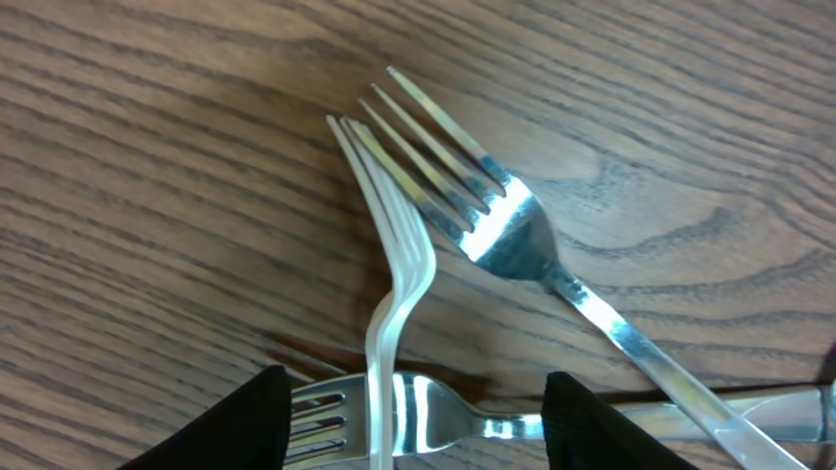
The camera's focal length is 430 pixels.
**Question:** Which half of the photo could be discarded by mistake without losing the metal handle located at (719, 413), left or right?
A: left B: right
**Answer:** A

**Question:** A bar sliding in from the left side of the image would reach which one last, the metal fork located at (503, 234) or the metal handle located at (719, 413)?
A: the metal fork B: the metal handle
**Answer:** B

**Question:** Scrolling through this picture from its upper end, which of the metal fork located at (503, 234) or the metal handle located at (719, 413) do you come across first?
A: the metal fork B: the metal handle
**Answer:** A

